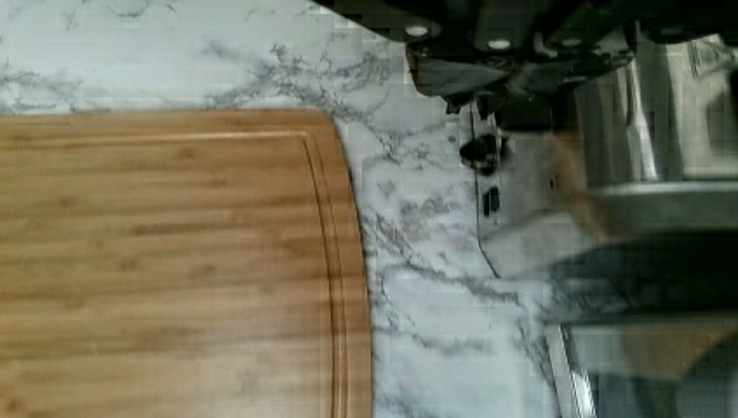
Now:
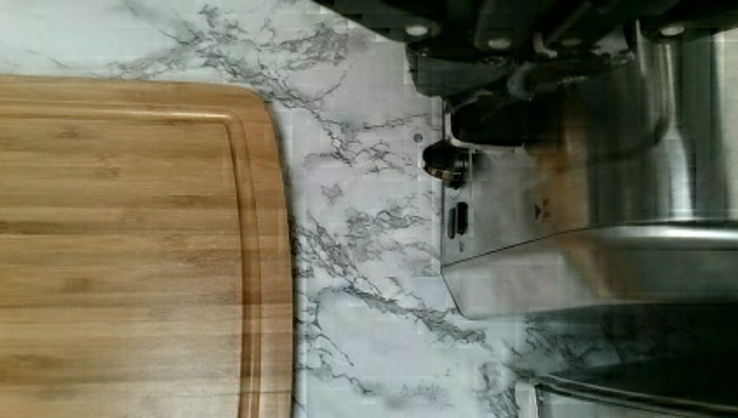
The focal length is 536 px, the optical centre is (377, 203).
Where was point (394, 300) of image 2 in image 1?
[442, 271]
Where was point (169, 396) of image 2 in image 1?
[279, 350]
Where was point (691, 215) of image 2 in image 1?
[655, 177]
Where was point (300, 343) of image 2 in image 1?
[372, 309]
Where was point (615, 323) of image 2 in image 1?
[625, 282]
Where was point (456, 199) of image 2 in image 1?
[488, 184]
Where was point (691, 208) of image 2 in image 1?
[655, 172]
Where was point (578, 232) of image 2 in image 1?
[580, 193]
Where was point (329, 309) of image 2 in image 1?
[392, 281]
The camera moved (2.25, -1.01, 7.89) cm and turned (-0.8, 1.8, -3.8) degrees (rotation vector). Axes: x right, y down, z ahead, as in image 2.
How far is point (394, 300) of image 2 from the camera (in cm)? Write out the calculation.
Same point in image 1: (442, 271)
Lens distortion: small
With the camera's turn undone = (442, 271) rotated by (0.8, -1.8, 3.8) degrees = (421, 267)
Parallax in y = 267 − 300 = -33 px
Pixels from centre = 267 − 203 = 64 px
Depth = (focal length × move down − pixels from centre × move ahead) / parallax = (536 × (-1.01) − 64 × 7.89) / (-33) = (-541.36 − 504.96) / (-33) = -1046.32 / (-33) = 31.7 cm
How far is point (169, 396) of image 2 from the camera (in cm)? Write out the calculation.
Same point in image 1: (279, 350)
Lens distortion: small
With the camera's turn undone = (279, 350) rotated by (0.8, -1.8, 3.8) degrees = (253, 336)
Parallax in x = 253 − 169 = 84 px
Pixels from centre = 253 − 377 = -124 px
Depth = (focal length × move right − pixels from centre × move ahead) / parallax = (536 × 2.25 − (-124) × 7.89) / 84 = (1206 − (-978.36)) / 84 = 2184.36 / 84 = 26.0 cm
